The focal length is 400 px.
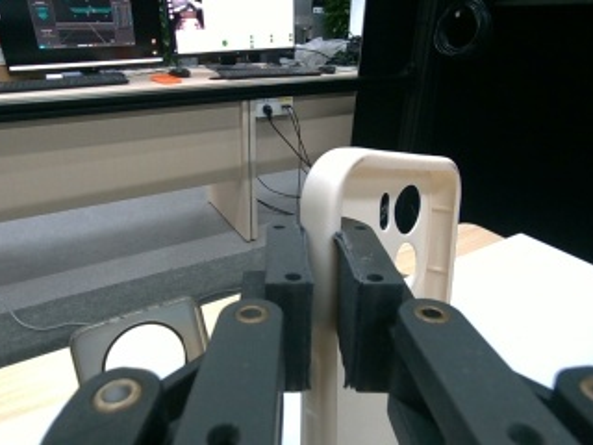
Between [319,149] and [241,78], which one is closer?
[241,78]

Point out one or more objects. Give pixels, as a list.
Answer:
- phone case [354,186]

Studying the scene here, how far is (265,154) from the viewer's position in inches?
70.10

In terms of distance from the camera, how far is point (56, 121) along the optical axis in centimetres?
133.7

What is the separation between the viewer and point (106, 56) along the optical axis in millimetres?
1628

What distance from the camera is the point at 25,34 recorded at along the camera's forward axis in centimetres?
146.2

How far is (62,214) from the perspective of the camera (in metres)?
2.210

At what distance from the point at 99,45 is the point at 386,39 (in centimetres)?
113.9

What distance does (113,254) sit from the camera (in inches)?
72.27

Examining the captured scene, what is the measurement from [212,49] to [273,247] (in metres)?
1.919

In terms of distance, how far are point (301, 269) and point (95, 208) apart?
2.487m

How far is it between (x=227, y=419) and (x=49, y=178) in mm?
1634

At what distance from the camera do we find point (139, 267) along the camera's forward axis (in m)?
1.743

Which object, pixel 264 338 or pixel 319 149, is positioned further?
pixel 319 149

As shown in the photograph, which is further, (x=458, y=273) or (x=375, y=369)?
(x=458, y=273)

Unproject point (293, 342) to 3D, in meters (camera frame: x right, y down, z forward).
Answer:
(-0.001, 0.024, 0.082)

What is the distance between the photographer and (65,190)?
1455 mm

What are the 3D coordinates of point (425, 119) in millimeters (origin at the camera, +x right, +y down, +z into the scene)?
(456, -366, 1441)
